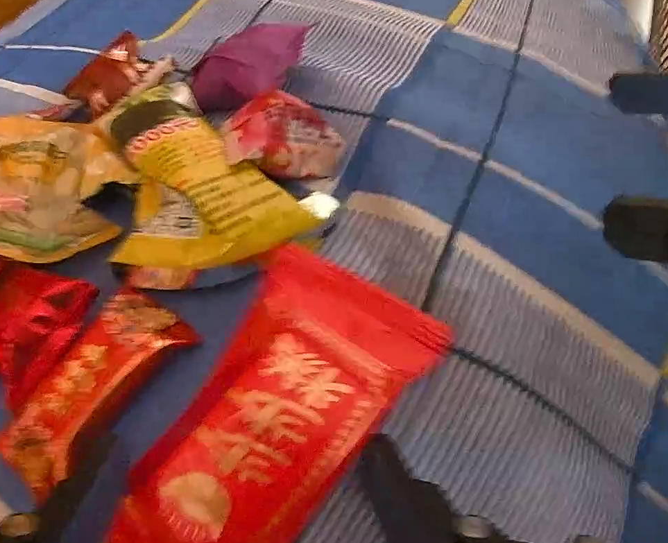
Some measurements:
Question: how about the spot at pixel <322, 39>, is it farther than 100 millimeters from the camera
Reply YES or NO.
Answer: YES

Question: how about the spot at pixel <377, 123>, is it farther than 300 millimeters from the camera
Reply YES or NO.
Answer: NO

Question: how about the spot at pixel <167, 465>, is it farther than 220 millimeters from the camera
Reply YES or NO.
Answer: NO

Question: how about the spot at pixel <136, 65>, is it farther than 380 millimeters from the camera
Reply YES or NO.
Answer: NO

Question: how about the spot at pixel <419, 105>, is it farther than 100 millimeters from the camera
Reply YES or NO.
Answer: YES

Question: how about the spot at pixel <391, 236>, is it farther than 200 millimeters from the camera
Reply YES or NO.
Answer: NO

